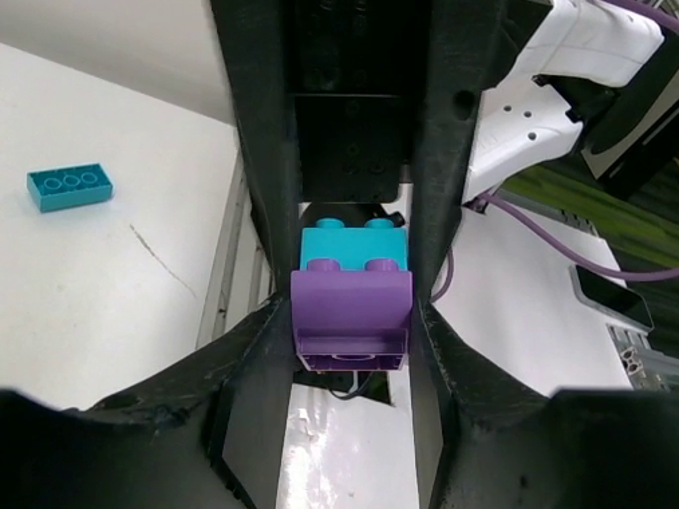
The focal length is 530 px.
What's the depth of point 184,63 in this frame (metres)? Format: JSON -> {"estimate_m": 0.67}
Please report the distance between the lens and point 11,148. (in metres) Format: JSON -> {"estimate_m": 0.52}
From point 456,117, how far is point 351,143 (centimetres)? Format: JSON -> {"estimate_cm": 4}
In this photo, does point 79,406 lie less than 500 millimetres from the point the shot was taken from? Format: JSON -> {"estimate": true}
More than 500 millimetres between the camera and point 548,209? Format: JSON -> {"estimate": true}
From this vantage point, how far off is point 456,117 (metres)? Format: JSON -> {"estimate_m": 0.16}
